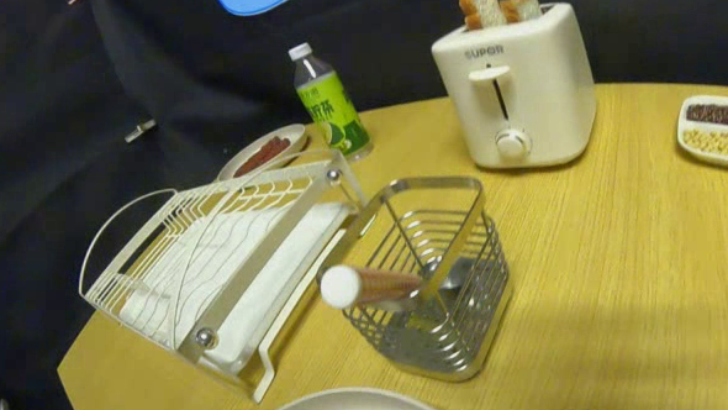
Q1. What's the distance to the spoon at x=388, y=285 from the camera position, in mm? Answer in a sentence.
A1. Looking through the camera, the spoon at x=388, y=285 is about 194 mm away.

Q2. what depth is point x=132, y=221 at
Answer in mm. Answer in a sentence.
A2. In this image, the depth of point x=132, y=221 is roughly 1101 mm.

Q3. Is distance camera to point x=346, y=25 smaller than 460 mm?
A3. no

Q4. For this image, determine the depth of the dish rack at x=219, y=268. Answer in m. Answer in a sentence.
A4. Looking through the camera, the dish rack at x=219, y=268 is about 0.498 m away.

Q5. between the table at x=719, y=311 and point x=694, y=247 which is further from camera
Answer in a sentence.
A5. Between point x=694, y=247 and the table at x=719, y=311, the one that lies farther from the camera is point x=694, y=247.

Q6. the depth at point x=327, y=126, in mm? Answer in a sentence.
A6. The estimated depth of point x=327, y=126 from the camera is 571 mm.

